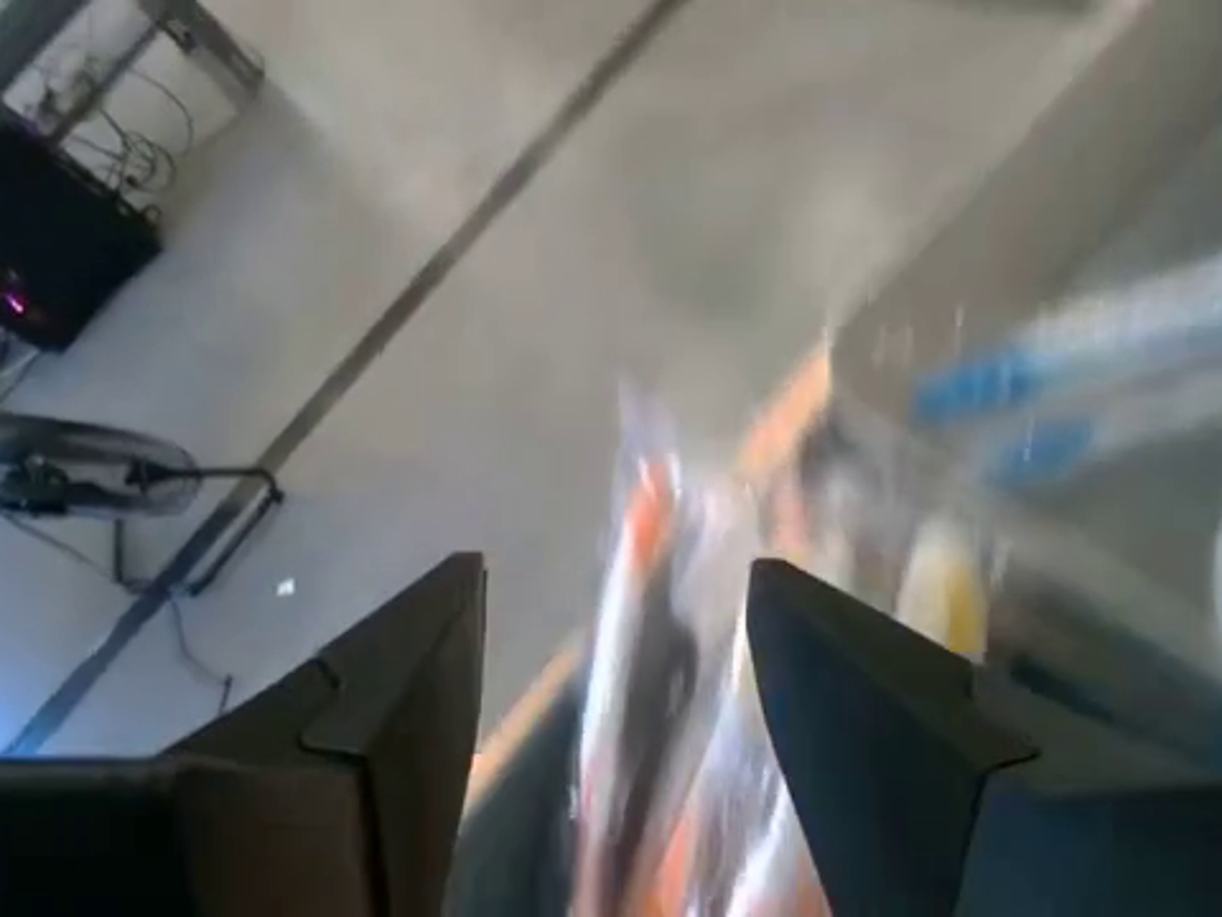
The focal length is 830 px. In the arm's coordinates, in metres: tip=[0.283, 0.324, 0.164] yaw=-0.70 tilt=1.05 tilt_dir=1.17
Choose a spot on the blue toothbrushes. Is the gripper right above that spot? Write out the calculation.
Blue toothbrushes: at (1154, 345)
Spot straight below the gripper: (741, 723)
Offset right in the image ≈ 0.094 m
Offset up in the image ≈ 0.074 m
Image right, in the arm's axes = (cos(yaw), sin(yaw)) = (cos(-0.70), sin(-0.70)) = (0.765, -0.644)
Image up, in the arm's axes = (-sin(yaw), cos(yaw)) = (0.644, 0.765)
Move = offset right · image right + offset up · image up = 0.094 · (0.765, -0.644) + 0.074 · (0.644, 0.765) = (0.120, -0.004) m
Target = tip + move = (0.283, 0.324) + (0.120, -0.004) = (0.403, 0.320) m
Distance to move = √(0.120² + (-0.004)²) = 0.120 m
Lined up (within 0.02 m)? 0.120 ≥ 0.02, so no
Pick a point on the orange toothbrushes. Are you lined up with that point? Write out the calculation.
Orange toothbrushes: at (650, 668)
Spot straight below the gripper: (741, 723)
Offset right in the image ≈ -0.020 m
Offset up in the image ≈ 0.018 m
Image right, in the arm's axes = (cos(yaw), sin(yaw)) = (cos(-0.70), sin(-0.70)) = (0.765, -0.644)
Image up, in the arm's axes = (-sin(yaw), cos(yaw)) = (0.644, 0.765)
Move = offset right · image right + offset up · image up = -0.020 · (0.765, -0.644) + 0.018 · (0.644, 0.765) = (-0.004, 0.027) m
Target = tip + move = (0.283, 0.324) + (-0.004, 0.027) = (0.279, 0.351) m
Distance to move = √((-0.004)² + 0.027²) = 0.027 m
Lined up (within 0.02 m)? 0.027 ≥ 0.02, so no
